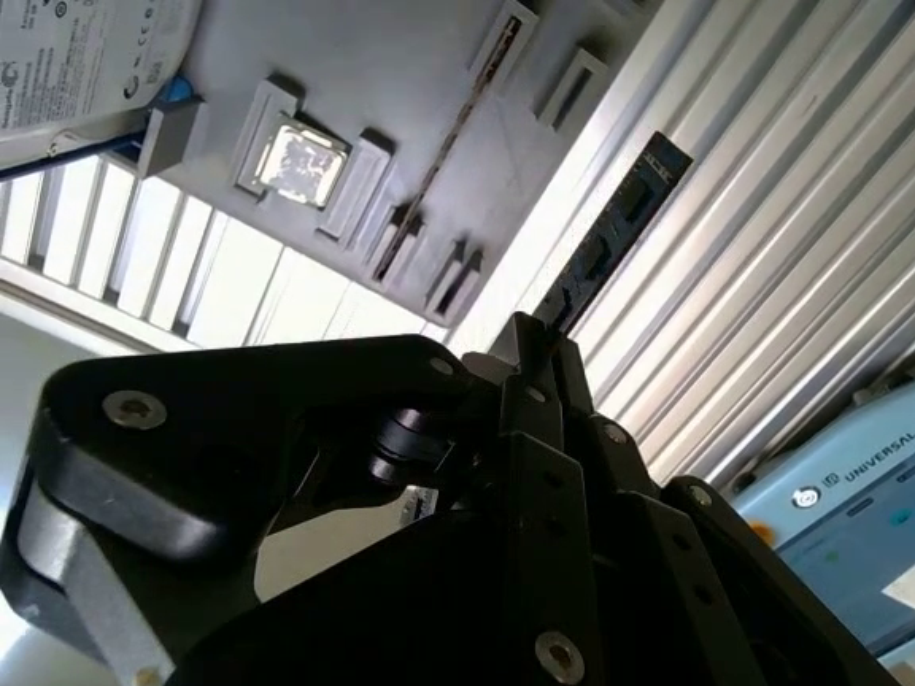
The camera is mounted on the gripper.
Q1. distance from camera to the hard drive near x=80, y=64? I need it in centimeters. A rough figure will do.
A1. Roughly 21 cm.

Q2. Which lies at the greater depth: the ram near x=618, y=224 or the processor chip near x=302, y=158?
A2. The processor chip.

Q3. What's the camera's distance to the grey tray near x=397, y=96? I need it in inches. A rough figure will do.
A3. Roughly 11 in.

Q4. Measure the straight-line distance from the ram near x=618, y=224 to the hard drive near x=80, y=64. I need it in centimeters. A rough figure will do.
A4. Roughly 20 cm.

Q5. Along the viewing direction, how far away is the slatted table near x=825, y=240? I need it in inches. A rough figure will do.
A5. Roughly 13 in.

